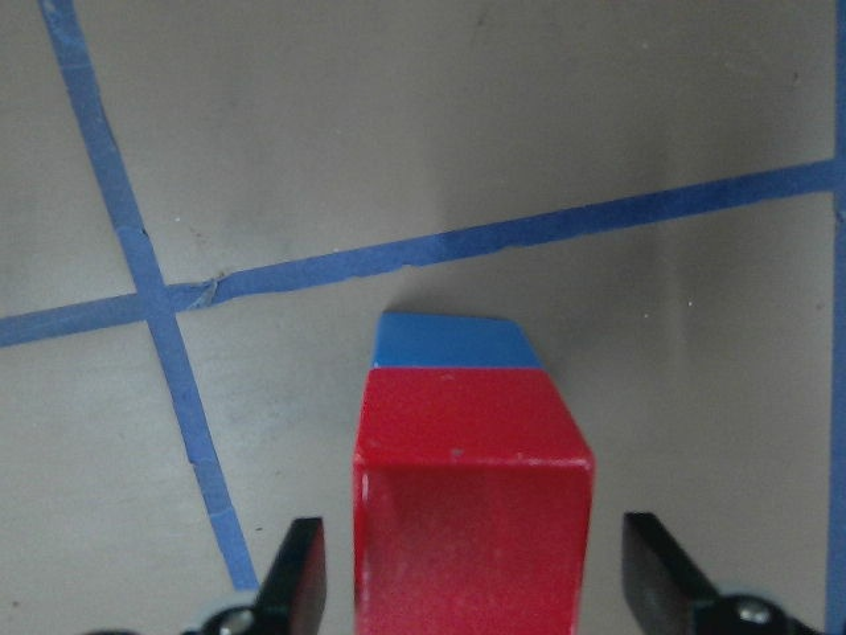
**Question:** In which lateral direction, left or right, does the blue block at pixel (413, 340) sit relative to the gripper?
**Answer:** Left.

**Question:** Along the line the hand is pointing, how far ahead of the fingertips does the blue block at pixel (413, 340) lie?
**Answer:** 3 centimeters.

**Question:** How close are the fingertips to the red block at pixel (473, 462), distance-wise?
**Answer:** 5 centimeters.

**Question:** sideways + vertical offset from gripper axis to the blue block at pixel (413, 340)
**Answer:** 2 centimeters to the left, 5 centimeters up.

